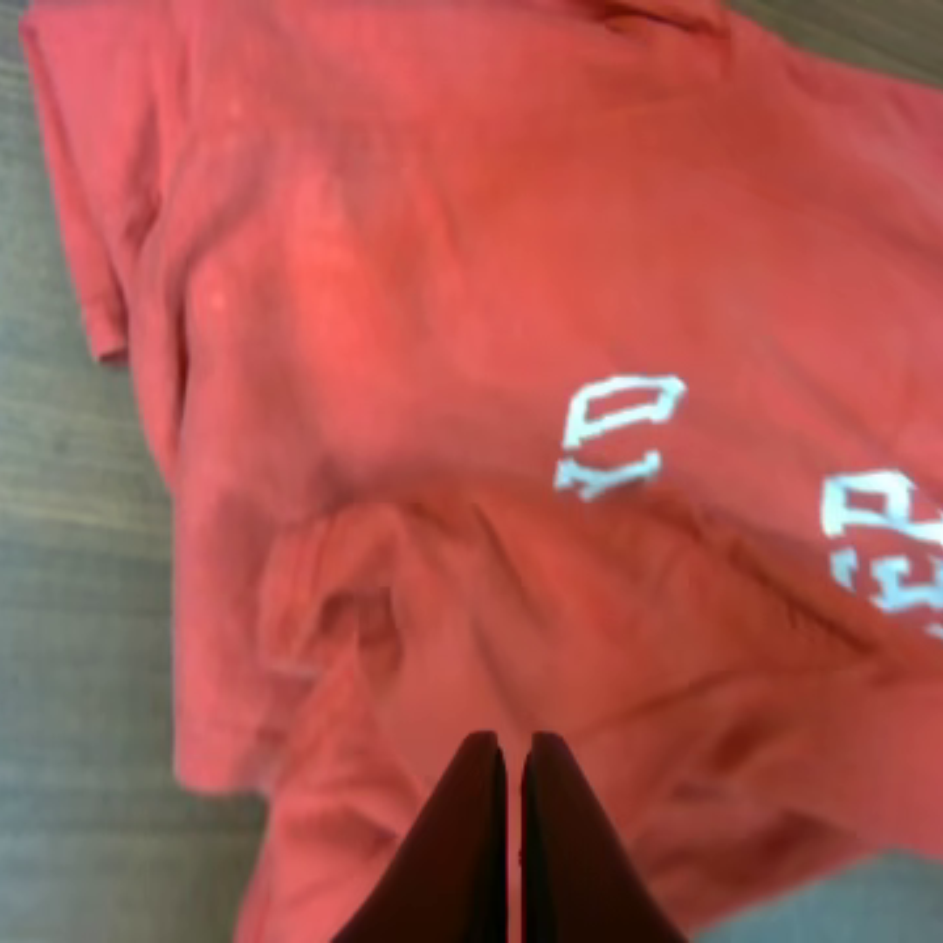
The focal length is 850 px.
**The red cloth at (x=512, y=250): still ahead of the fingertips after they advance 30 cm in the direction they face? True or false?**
false

